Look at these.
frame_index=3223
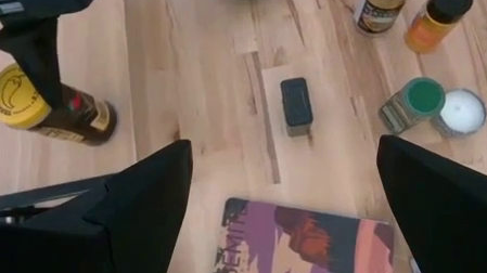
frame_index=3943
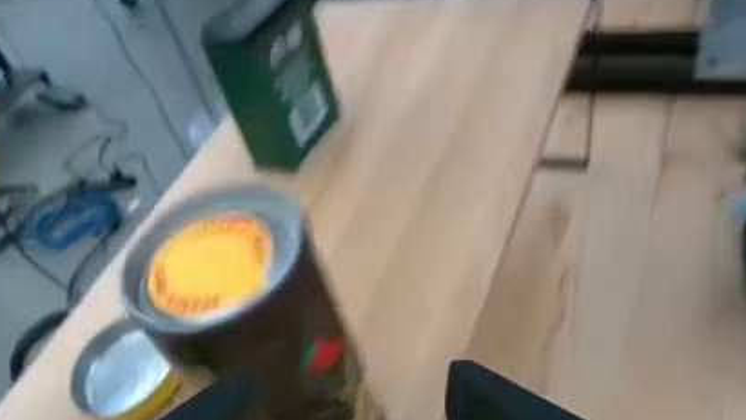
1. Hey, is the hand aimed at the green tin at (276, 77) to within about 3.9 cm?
no
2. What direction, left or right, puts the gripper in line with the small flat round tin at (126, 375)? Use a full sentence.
In the photo, the small flat round tin at (126, 375) is found to the left of the gripper.
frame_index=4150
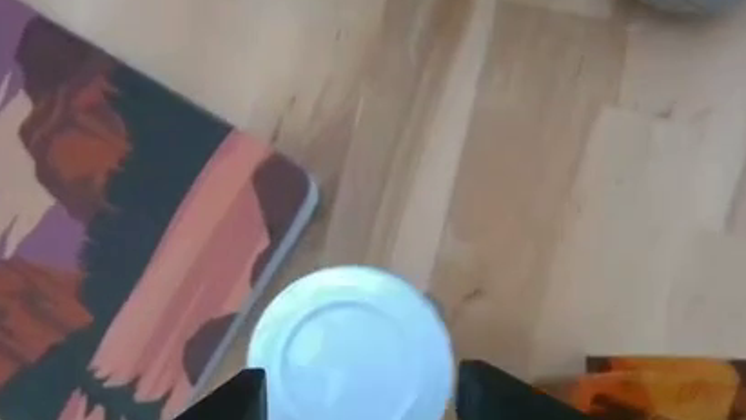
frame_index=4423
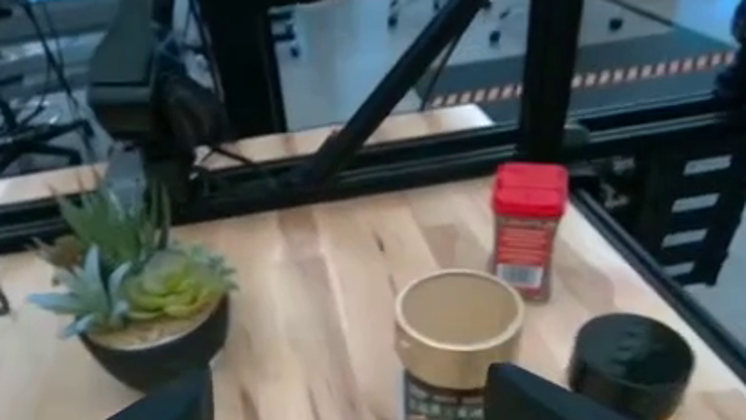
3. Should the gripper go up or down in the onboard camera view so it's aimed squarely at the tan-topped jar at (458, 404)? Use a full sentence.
To point straight at the tan-topped jar at (458, 404), the robot's hand shifts in its camera picture down.
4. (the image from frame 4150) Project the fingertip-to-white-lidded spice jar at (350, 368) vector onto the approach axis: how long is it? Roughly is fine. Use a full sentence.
Along the gripper's pointing direction, the white-lidded spice jar at (350, 368) lies ahead of the fingertips by 2 cm.
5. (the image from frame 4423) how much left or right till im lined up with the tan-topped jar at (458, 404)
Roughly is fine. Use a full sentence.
The left/right displacement of the tan-topped jar at (458, 404) relative to the tool tip is 6 cm right.
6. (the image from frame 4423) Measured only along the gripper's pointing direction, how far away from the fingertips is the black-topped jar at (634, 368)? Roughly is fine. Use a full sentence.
Ignoring sideways offset, the black-topped jar at (634, 368) is ahead of the fingertips along the gripper's pointing direction by 11 cm.
